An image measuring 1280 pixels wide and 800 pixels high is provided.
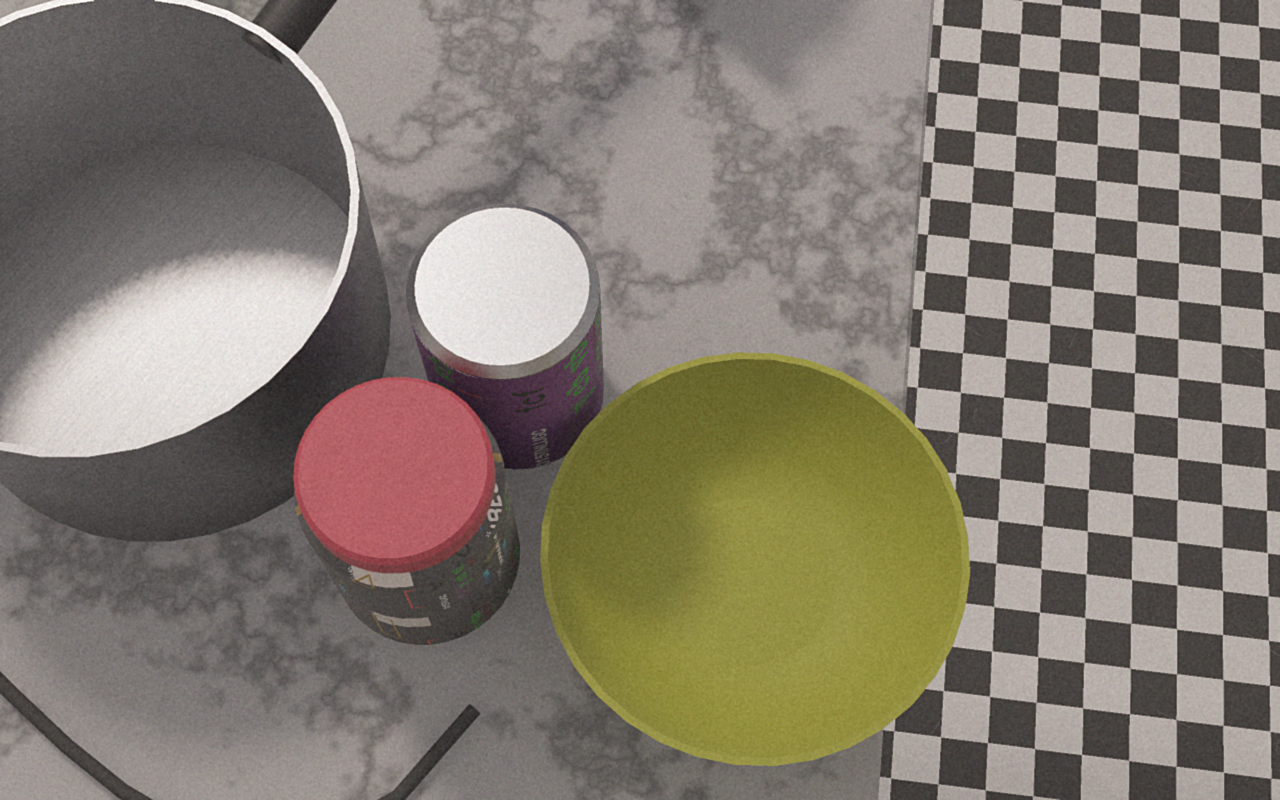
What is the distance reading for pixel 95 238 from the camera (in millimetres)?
753

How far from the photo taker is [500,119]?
783 millimetres

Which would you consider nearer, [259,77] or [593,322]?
[593,322]

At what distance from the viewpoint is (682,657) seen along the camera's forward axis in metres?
0.683

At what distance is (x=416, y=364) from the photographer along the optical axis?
0.736 meters

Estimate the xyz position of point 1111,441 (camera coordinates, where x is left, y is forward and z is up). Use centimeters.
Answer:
(-45.8, 161.3, -4.0)

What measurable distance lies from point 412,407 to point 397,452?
1.8cm

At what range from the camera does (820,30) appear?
802mm

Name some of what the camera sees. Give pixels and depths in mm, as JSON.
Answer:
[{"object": "jar", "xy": [408, 509], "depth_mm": 590}]

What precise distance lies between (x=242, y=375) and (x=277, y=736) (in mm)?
160

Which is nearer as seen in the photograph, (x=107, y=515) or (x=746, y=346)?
(x=107, y=515)

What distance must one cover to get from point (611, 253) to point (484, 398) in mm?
143

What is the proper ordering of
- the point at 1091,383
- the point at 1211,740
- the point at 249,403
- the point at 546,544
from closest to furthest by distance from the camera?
the point at 249,403, the point at 546,544, the point at 1211,740, the point at 1091,383

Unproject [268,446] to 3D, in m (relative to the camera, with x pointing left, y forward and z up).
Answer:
(0.146, 0.654, -0.018)

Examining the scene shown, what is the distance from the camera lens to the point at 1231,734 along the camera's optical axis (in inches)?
59.37

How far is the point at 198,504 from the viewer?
66.9 cm

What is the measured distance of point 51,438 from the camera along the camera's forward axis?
718 millimetres

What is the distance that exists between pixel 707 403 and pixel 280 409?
0.177m
